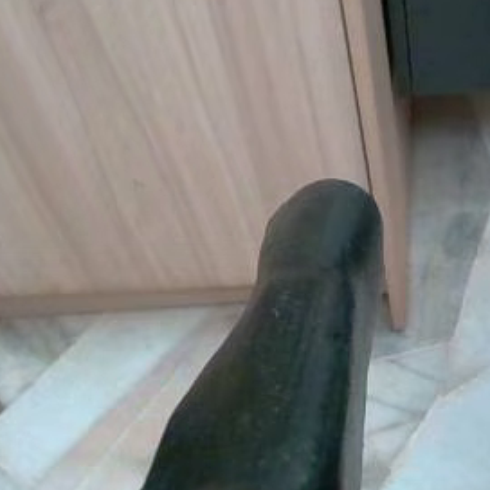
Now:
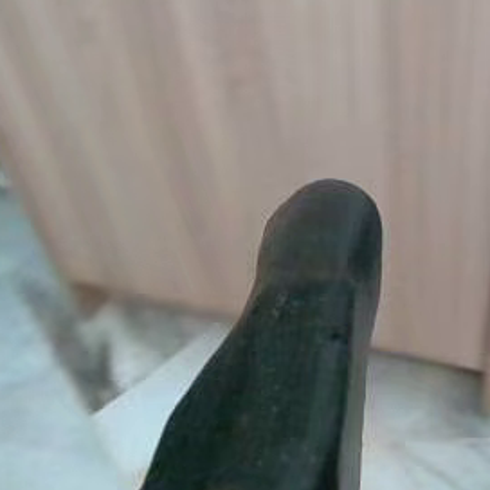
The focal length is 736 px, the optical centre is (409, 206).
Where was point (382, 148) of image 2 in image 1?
[214, 43]
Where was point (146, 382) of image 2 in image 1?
[34, 388]
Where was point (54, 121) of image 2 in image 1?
out of view
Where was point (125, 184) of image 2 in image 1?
out of view
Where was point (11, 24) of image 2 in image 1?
out of view
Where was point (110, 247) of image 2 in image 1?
out of view
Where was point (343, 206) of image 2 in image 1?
on the gripper
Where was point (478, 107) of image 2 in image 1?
out of view
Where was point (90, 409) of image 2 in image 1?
out of view
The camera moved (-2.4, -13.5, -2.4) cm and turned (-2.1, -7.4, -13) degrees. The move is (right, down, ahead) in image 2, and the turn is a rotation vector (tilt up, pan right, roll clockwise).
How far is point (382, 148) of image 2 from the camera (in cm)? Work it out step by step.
Same point in image 1: (214, 43)
Lens distortion: small
Corrected for the turn = (214, 43) rotated by (2.1, 7.4, 13) degrees = (354, -10)
Shift in y = -10 − 148 = -158 px
Pixels from centre = -10 − 206 = -216 px
Depth = (focal length × move down − pixels from centre × move ahead) / shift = (736 × (-13.5) − (-216) × (-2.4)) / (-158) = (-9936 − 518.4) / (-158) = -10454.4 / (-158) = 66.2 cm
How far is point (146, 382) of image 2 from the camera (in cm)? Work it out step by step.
Same point in image 1: (34, 388)
Lens distortion: small
Corrected for the turn = (34, 388) rotated by (2.1, 7.4, 13) degrees = (122, 278)
Shift in y = 278 − 382 = -104 px
Pixels from centre = 278 − 206 = 72 px
Depth = (focal length × move down − pixels from centre × move ahead) / shift = (736 × (-13.5) − 72 × (-2.4)) / (-104) = (-9936 − (-172.8)) / (-104) = -9763.2 / (-104) = 93.9 cm
